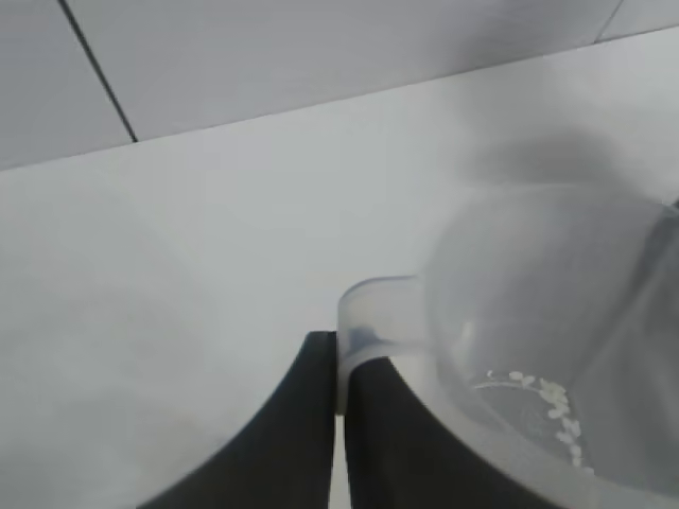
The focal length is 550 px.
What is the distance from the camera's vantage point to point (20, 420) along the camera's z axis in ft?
0.973

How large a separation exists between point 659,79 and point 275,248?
357 millimetres

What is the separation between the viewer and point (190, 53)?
332mm

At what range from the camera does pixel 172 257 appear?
0.350 metres

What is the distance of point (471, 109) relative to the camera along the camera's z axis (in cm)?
43.6

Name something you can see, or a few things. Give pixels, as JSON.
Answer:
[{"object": "rice scoop", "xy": [529, 349]}]

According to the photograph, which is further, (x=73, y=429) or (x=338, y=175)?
(x=338, y=175)

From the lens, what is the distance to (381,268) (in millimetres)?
360

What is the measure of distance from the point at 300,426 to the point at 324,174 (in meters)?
0.320

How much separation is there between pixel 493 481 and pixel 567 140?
404mm

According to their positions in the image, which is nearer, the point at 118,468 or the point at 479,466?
the point at 479,466

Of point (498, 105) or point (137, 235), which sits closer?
point (137, 235)

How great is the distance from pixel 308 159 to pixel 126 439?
0.702ft

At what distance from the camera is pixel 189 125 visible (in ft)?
1.288

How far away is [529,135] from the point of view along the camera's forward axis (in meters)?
0.427

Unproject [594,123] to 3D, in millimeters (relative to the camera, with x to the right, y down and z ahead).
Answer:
(195, -90, 435)

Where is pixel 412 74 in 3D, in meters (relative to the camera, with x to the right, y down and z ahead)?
(0.051, -0.128, 0.432)

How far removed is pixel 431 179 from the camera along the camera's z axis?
1.308 feet
